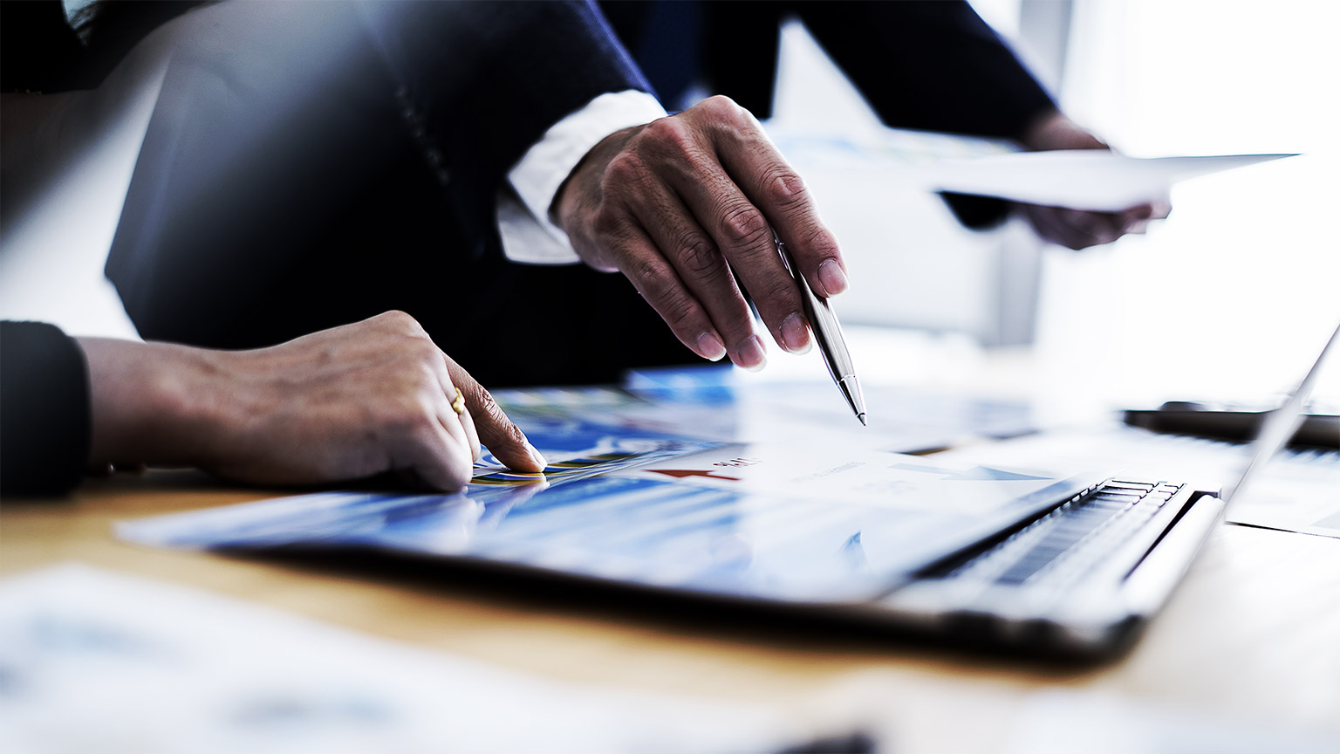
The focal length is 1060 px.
At what distance from the camera does the silver pen seen at 827,336 appear in m? Answer in a sentence.

The camera is separated from the silver pen seen at 827,336 by 0.554 meters.

What's the range from the camera to the white paper sheet seen at 1077,176 in m? Answer in a sentence.

From where the picture was taken, the white paper sheet seen at 1077,176 is about 0.705 meters away.

Let me check the distance from the white paper sheet seen at 1077,176 to the silver pen seen at 827,336. I need it in m. Answer in a sentence.

The distance separating the white paper sheet seen at 1077,176 and the silver pen seen at 827,336 is roughly 0.266 meters.

